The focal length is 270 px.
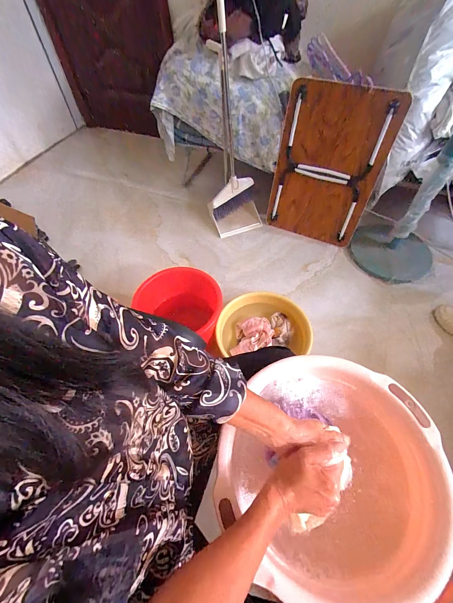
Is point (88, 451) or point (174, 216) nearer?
point (88, 451)

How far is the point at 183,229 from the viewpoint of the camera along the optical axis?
151.8 centimetres

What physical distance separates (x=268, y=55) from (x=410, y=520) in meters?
1.596

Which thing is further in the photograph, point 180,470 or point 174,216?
point 174,216

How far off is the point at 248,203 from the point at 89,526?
1.519 meters

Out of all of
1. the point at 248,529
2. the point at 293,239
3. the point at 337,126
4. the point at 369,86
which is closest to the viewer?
the point at 248,529

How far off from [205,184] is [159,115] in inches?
20.17

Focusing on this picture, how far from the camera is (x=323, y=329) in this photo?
1.222m

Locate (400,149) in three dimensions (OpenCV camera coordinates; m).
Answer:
(0.760, -0.668, 1.178)

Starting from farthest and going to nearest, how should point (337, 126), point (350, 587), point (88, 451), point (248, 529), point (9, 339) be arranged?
point (337, 126) → point (350, 587) → point (248, 529) → point (88, 451) → point (9, 339)

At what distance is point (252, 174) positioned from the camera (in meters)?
1.450

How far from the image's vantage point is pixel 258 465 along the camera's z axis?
19.23 inches

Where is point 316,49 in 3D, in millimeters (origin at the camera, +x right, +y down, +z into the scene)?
(371, -1042, 1112)

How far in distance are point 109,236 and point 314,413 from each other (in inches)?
56.93

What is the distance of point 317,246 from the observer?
4.813ft

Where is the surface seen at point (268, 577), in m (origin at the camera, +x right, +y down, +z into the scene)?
(0.059, 0.387, 0.377)

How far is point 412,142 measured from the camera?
3.834ft

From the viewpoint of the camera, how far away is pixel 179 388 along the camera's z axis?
0.386 metres

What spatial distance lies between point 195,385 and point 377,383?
1.193ft

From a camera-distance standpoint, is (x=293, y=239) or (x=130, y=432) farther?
(x=293, y=239)

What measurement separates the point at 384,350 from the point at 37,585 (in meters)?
1.292

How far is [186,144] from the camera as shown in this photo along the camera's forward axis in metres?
1.383

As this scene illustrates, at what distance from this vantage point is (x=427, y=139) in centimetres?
117.2
